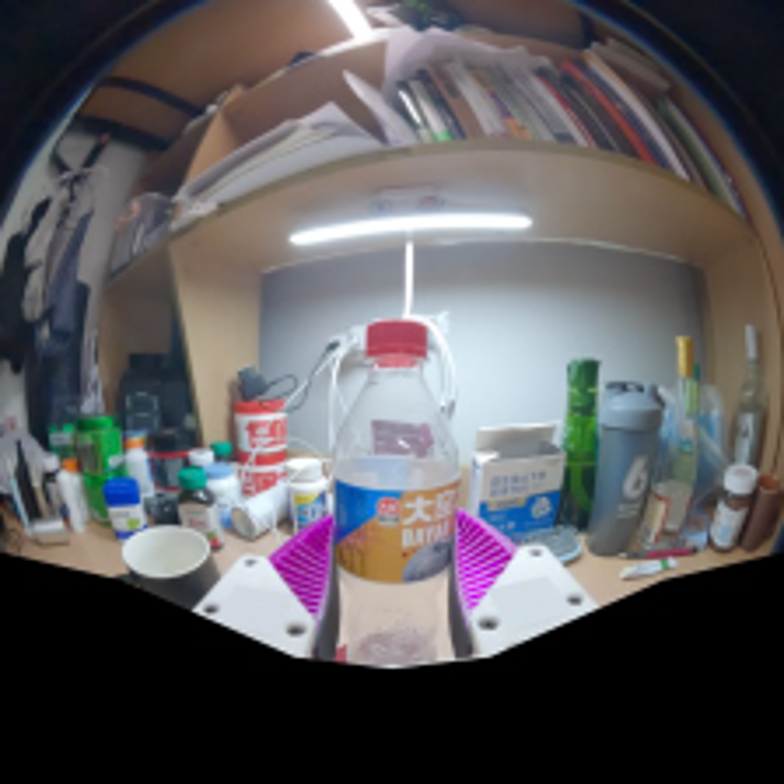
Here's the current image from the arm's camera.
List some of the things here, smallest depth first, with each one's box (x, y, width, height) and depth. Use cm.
gray shaker bottle: [588, 382, 77, 174], 27.2 cm
white light bar: [290, 214, 242, 31], 33.3 cm
white cardboard box: [469, 424, 95, 115], 35.4 cm
green plastic bottle: [560, 357, 38, 171], 38.0 cm
red and white canister: [238, 448, 49, 49], 50.1 cm
red and white canister: [234, 399, 53, 63], 50.8 cm

